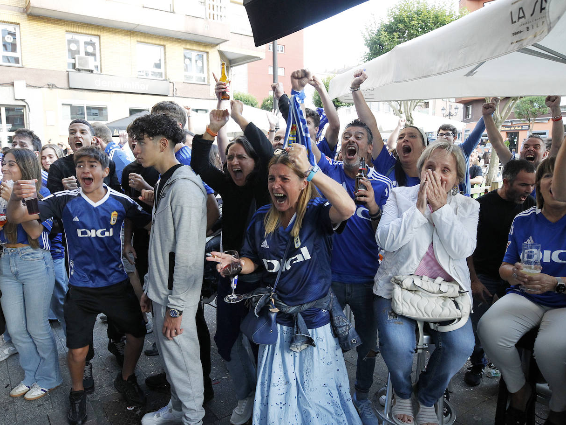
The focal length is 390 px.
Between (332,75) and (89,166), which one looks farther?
(332,75)

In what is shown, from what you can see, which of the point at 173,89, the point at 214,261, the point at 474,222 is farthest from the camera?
the point at 173,89

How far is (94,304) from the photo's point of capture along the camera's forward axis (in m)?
2.95

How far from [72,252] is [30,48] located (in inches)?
678

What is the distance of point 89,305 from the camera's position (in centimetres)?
295

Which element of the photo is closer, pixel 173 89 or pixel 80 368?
pixel 80 368

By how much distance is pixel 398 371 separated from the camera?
8.21ft

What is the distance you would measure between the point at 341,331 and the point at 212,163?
159cm

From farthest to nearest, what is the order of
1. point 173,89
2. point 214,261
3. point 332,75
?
1. point 332,75
2. point 173,89
3. point 214,261

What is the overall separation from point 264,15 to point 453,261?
2250 mm

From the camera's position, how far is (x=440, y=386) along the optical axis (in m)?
2.45

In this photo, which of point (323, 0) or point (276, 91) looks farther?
point (276, 91)

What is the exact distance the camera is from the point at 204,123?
9.13 m

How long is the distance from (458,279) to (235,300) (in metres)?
1.42

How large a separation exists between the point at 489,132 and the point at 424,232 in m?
2.04

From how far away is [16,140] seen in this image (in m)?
4.41

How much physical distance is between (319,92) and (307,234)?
5.99ft

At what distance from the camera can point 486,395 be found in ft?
10.6

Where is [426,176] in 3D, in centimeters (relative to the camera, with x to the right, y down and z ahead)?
(93, -23, 255)

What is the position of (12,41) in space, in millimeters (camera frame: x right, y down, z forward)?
(-11067, -6988, 15775)

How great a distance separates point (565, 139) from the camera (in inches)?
76.3

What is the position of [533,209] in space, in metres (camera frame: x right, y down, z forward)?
(1.71, -0.02, 2.71)

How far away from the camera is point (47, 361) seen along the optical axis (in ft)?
10.7
